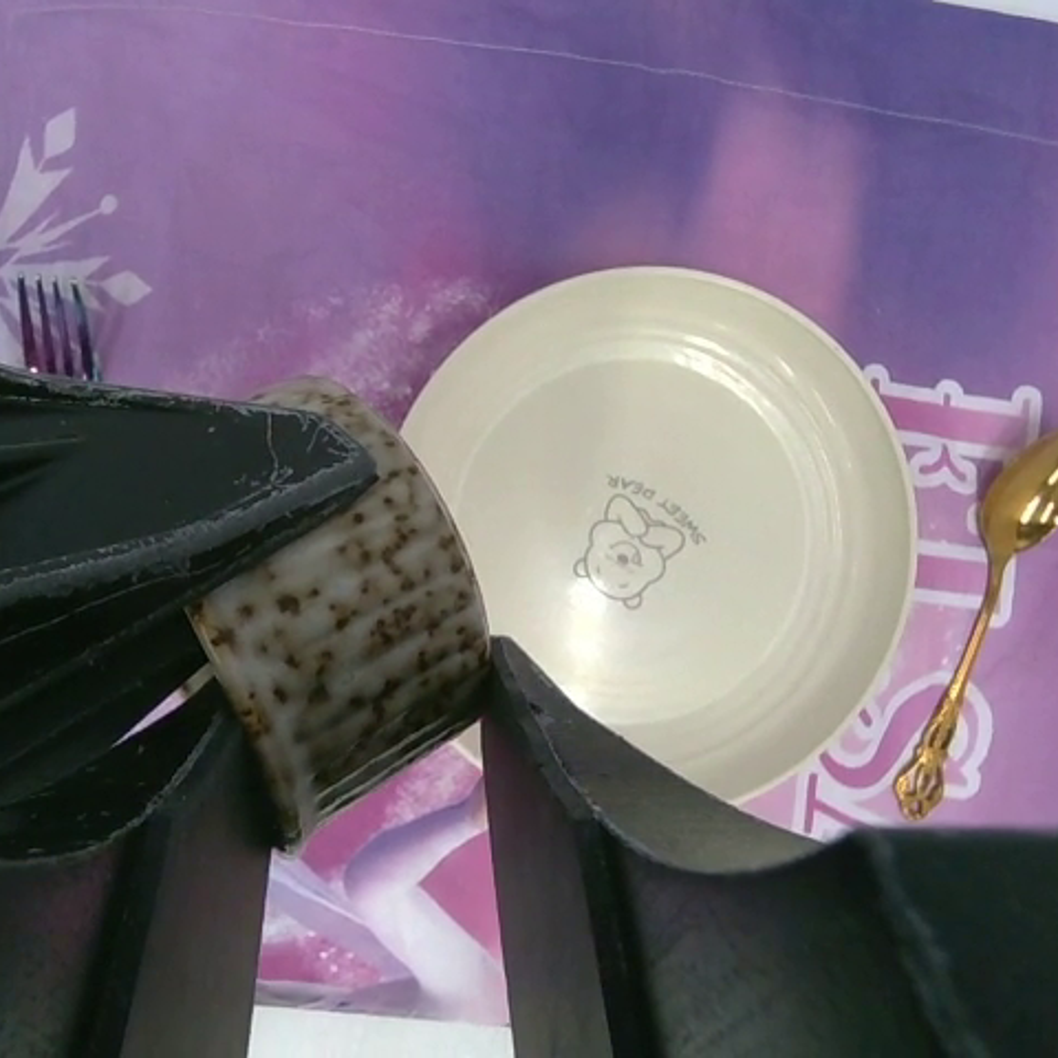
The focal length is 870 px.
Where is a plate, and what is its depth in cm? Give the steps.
Position in the image: (664, 463)
Opposite edges: (481, 327), (881, 674)
Size in the image = √((881 - 481)² + (674 - 327)²) = 530 px
Physical size ≈ 19.3 cm
Distance = focal length × physical size / size in the image = 870 × 19.3 / 530 = 31.7 cm
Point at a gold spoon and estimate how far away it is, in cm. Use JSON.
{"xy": [1032, 494], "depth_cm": 32.5}
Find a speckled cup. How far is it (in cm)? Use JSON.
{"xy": [347, 649], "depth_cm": 11.2}
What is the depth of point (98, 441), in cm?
10.7
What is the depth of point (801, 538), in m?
0.329
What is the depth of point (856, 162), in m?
0.326
